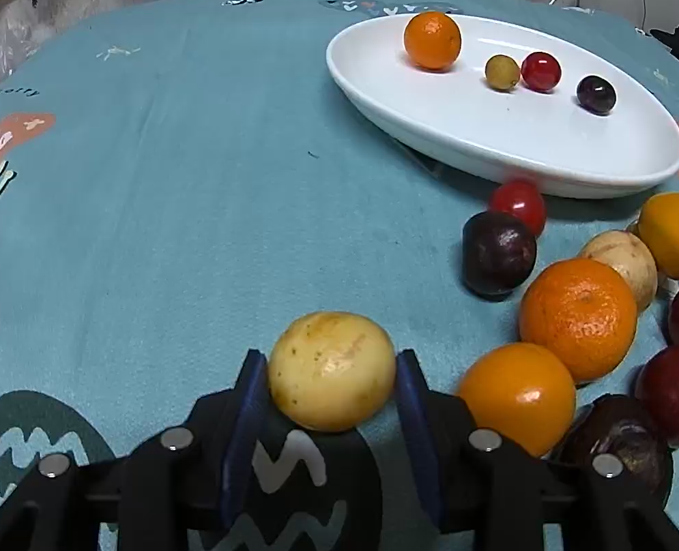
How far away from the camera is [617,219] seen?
0.628ft

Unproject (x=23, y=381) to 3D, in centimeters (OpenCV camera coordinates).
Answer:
(-12.2, 4.3, 12.5)

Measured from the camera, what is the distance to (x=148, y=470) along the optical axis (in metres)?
0.067

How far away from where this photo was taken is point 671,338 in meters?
0.139

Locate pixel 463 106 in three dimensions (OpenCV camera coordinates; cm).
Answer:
(8.3, -11.1, 25.5)

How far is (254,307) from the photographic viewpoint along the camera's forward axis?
0.511 ft

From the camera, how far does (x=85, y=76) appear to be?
0.299 metres

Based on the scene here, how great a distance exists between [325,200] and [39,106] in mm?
278

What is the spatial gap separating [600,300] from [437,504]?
0.298 ft

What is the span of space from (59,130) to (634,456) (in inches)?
14.23

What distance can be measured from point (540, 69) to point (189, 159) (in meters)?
0.260

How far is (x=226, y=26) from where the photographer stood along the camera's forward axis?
1.184 ft

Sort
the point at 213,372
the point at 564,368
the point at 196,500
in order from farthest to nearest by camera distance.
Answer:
the point at 213,372 → the point at 564,368 → the point at 196,500

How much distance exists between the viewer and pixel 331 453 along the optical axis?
0.122 meters

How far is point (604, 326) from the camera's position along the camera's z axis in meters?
0.117

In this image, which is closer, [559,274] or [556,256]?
[559,274]

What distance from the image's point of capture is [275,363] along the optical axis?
0.120 m

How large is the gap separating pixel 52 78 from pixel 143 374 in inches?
13.89

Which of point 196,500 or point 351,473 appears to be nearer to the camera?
point 196,500

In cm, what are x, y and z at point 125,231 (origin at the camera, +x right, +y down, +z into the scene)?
(-10.0, -2.0, 17.8)

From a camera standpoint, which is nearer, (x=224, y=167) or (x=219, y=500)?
(x=219, y=500)

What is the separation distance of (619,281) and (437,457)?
97mm

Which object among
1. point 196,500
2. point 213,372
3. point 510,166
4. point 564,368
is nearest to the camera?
point 196,500
